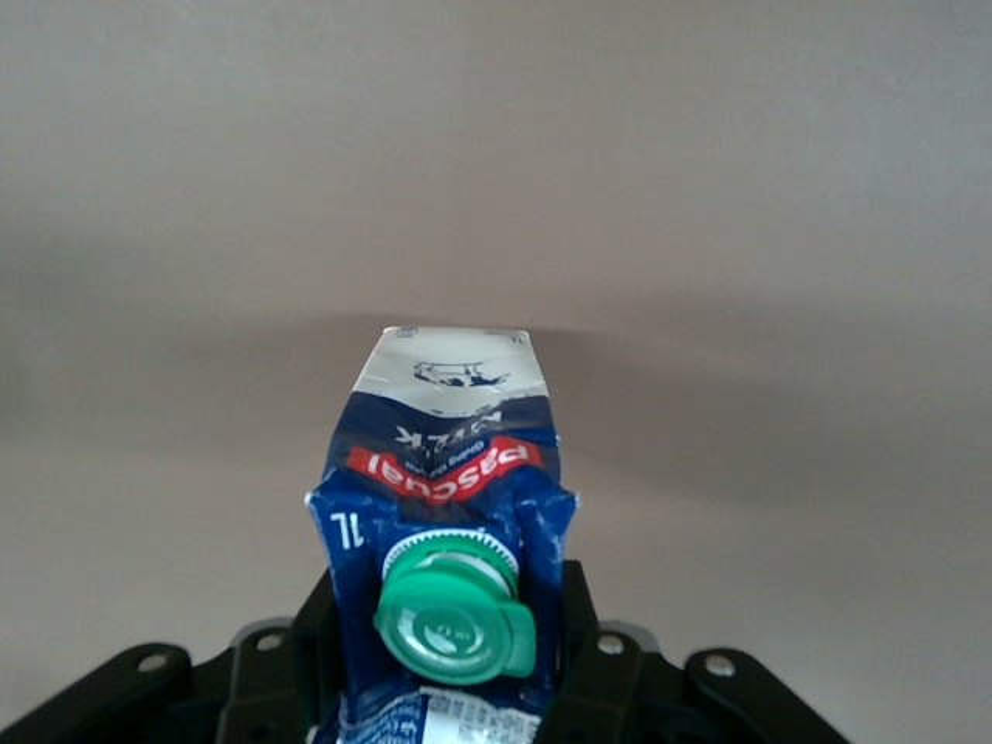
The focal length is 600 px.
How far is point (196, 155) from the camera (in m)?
0.369
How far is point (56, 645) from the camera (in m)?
0.505
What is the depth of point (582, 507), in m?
0.447
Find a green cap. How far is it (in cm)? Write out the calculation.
Position in the image: (453, 620)
Edge pixels: (454, 530), (454, 684)
Size in the image = 684 - 530 = 154 px
True size ≈ 3.3 cm
Depth = focal length · true size / size in the image = 600 · 3.3 / 154 = 12.9 cm
